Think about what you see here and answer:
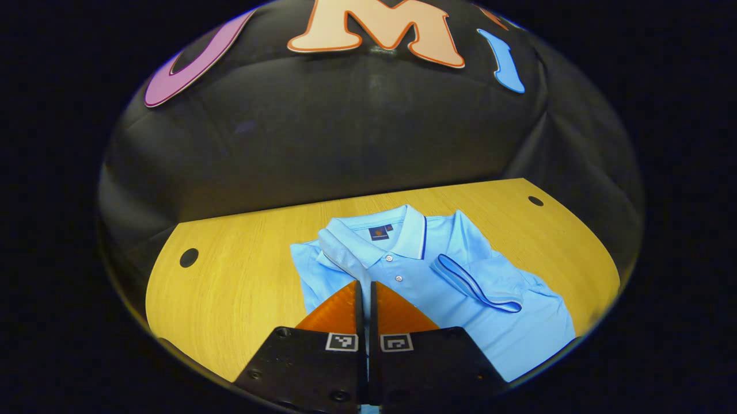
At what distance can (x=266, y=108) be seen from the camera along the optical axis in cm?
21.5

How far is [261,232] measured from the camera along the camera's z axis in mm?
284

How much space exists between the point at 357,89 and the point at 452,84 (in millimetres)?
193

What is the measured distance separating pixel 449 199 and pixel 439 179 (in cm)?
6.9

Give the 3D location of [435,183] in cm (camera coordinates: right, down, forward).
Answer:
(16.3, -7.6, 41.4)

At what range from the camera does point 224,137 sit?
0.709ft

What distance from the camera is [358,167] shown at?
338 millimetres

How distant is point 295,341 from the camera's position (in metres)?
0.056

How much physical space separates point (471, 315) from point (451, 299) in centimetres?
3.6

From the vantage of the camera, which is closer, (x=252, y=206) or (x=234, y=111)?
(x=234, y=111)

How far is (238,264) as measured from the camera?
0.219 metres

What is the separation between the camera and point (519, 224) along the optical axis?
27.8 centimetres

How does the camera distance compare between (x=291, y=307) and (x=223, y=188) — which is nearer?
(x=291, y=307)

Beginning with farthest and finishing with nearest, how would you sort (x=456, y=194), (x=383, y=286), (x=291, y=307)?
1. (x=456, y=194)
2. (x=291, y=307)
3. (x=383, y=286)

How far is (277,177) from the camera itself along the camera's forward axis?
305mm

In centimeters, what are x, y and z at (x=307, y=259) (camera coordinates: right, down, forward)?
(-7.7, 7.1, 22.1)

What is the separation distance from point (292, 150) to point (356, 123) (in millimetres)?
120
